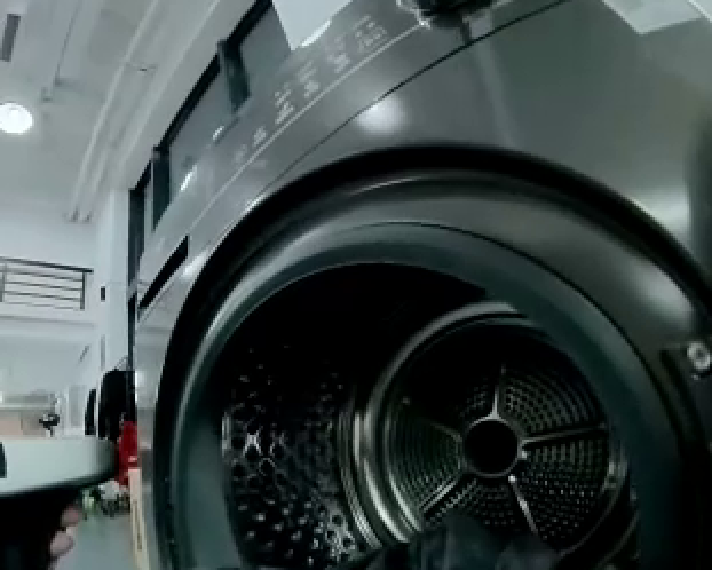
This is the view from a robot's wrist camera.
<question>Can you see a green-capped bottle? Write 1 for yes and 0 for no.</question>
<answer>0</answer>
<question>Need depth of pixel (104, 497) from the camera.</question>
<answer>Pixel (104, 497) is at a depth of 204 centimetres.</answer>
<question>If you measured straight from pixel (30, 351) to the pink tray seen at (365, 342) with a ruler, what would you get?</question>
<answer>I'd need a view that shows the pink tray, and this one doesn't.</answer>
